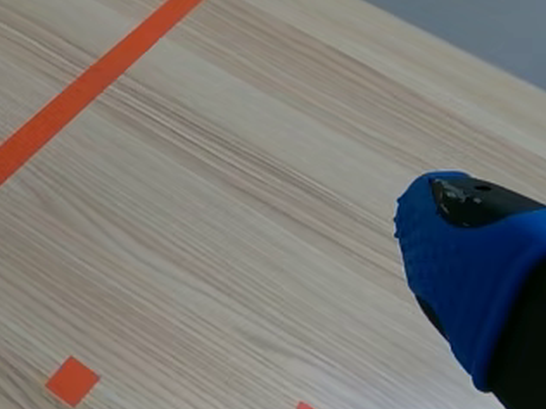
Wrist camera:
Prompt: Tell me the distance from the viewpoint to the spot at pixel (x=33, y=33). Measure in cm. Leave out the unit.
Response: 44.5

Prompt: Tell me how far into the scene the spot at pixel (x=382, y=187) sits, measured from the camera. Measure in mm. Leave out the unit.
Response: 450

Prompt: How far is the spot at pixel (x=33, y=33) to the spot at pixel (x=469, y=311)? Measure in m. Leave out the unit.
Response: 0.416

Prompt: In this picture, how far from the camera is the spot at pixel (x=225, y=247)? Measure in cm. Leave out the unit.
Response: 39.1

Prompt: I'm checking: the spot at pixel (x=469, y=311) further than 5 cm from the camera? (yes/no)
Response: yes

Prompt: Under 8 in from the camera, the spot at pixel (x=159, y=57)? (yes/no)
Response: no

